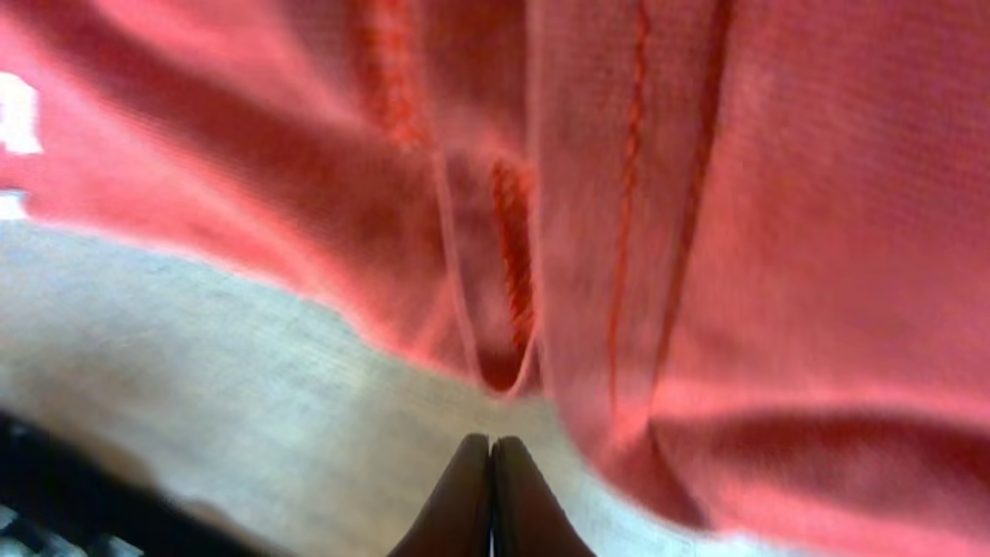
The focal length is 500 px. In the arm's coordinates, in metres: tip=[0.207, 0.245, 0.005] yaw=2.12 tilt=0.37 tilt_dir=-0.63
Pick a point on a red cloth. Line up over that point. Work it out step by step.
Red cloth: at (630, 203)
Where the gripper would land: (517, 399)
Gap right in the picture ~ 0.017 m
Gap up in the picture ~ 0.053 m
Picture right, in the arm's axes = (cos(yaw), sin(yaw)) = (cos(2.12), sin(2.12)) = (-0.522, 0.853)
Picture up, in the arm's axes = (-sin(yaw), cos(yaw)) = (-0.853, -0.522)
Move = gap right * picture right + gap up * picture up = 0.017 * (-0.522, 0.853) + 0.053 * (-0.853, -0.522) = (-0.054, -0.013) m
Goal = tip + move = (0.207, 0.245) + (-0.054, -0.013) = (0.153, 0.232) m
Length of the move = sqrt((-0.054)**2 + (-0.013)**2) = 0.056 m
Lined up before moving (within 0.02 m)? 0.056 >= 0.02, so no
